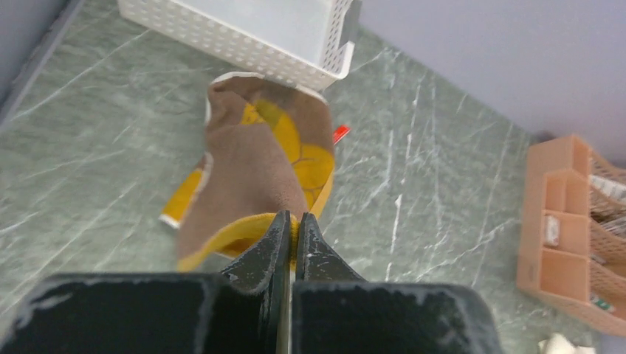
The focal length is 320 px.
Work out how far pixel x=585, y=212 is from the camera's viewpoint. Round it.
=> roughly 61 cm
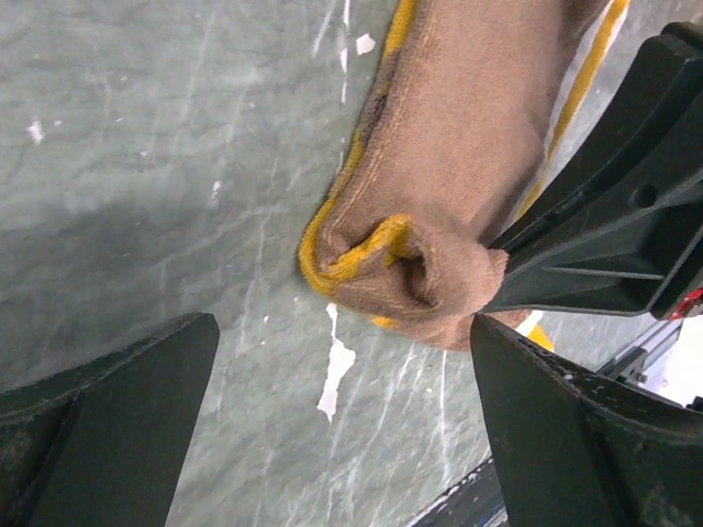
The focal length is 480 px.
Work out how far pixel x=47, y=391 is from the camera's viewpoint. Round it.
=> roughly 8 cm
